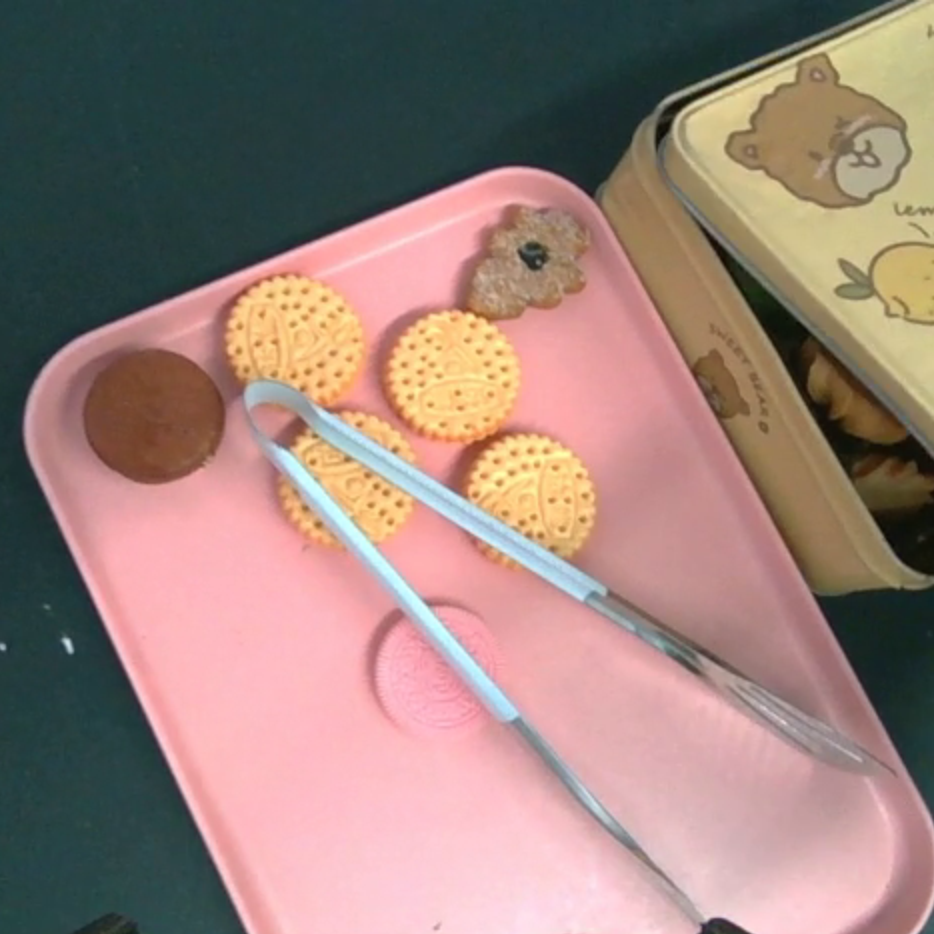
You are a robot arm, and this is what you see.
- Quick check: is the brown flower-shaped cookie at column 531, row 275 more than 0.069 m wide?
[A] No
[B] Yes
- [A]
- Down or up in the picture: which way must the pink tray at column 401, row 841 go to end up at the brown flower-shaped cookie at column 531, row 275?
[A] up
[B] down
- [A]
